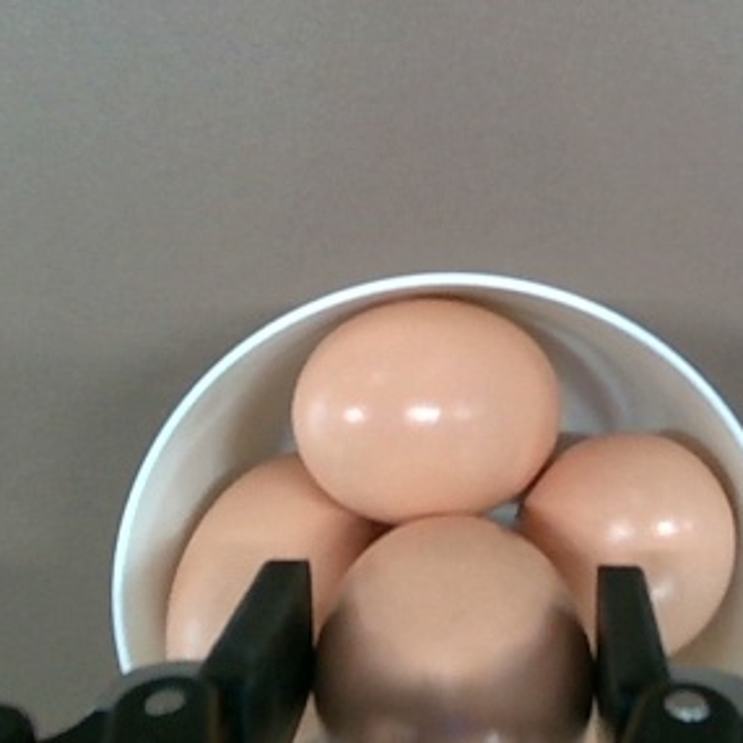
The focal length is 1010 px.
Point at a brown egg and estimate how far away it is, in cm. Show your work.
Pixel: (424, 411)
Opposite edges: (295, 423), (556, 393)
Span in pixels = √((556 − 295)² + (423 − 393)²) = 263 px
Actual span ≈ 4.7 cm
Distance = focal length × actual span ÷ span in pixels = 1010 × 4.7 ÷ 263 = 18.0 cm
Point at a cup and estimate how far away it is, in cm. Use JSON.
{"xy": [627, 380], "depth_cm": 19.9}
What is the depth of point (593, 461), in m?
0.185
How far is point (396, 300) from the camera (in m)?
0.178
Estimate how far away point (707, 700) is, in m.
0.115
